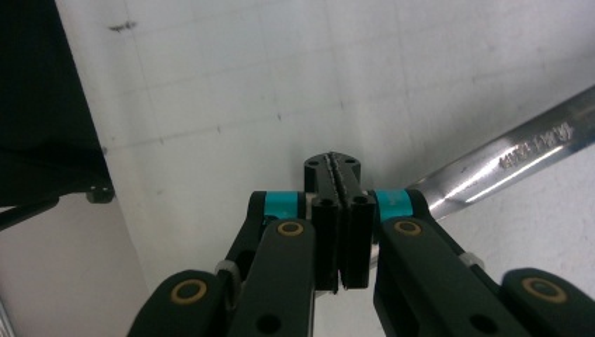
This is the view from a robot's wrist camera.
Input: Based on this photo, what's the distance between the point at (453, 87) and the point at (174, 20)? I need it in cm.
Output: 10.5 cm.
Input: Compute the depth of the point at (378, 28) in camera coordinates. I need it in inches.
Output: 4.2 in.
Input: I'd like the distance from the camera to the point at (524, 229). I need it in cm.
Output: 11.8 cm.
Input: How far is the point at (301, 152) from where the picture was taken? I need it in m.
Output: 0.118 m.
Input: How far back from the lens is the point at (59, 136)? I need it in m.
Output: 0.267 m.
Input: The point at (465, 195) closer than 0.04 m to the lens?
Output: No.
